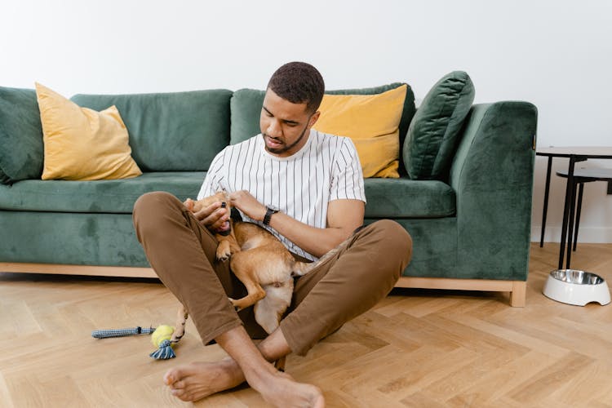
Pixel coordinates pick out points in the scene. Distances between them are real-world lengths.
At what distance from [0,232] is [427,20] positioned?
2.64m

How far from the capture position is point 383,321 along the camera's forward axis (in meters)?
1.77

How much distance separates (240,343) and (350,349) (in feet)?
1.69

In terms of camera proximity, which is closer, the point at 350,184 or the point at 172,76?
the point at 350,184

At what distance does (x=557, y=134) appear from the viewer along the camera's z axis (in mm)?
2922

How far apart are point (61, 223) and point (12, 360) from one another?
796mm

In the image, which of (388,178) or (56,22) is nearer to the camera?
(388,178)

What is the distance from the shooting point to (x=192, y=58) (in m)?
3.04

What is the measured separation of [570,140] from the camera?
292cm

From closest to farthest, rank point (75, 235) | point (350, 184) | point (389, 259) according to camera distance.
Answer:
point (389, 259)
point (350, 184)
point (75, 235)

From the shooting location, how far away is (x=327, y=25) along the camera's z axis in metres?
2.90

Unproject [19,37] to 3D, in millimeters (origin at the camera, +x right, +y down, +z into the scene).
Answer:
(-1969, -1140, 3119)

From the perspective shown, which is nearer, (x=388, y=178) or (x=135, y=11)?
(x=388, y=178)

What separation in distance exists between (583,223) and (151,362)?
2.82m

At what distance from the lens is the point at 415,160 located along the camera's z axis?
2.08 metres

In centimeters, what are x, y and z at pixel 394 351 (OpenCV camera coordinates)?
(30, 49, 152)

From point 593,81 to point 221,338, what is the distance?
112 inches

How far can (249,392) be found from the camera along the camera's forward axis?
1258 millimetres

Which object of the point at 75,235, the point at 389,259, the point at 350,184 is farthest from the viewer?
the point at 75,235

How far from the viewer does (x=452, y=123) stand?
2.01 metres

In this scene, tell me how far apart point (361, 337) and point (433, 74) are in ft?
6.26

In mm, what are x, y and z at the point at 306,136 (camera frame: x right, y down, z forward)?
(1, -218, 1474)

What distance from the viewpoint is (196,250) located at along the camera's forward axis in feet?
3.92
